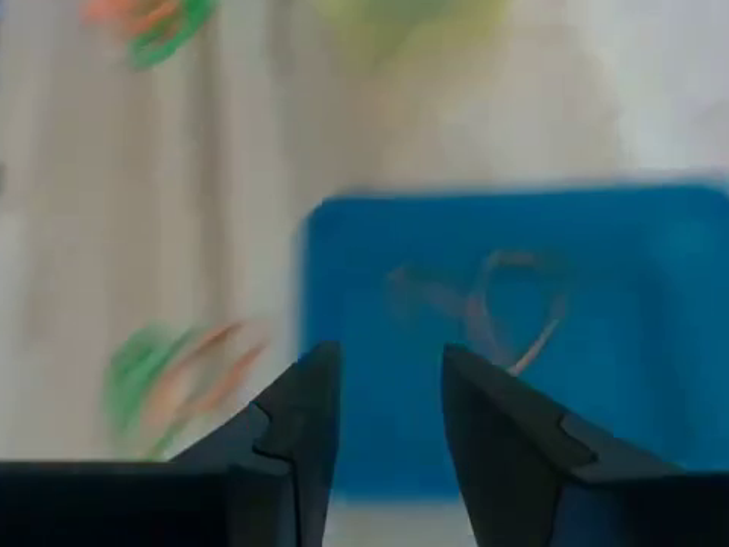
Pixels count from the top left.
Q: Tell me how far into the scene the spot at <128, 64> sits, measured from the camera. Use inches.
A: Estimated at 14 in.
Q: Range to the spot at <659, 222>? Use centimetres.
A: Maybe 23 cm.
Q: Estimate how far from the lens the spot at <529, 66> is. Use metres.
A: Around 0.31 m.
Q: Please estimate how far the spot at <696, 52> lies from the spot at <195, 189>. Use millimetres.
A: I get 314 mm.
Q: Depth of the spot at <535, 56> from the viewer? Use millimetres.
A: I'd say 309 mm.
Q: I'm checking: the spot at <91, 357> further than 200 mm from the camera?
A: yes
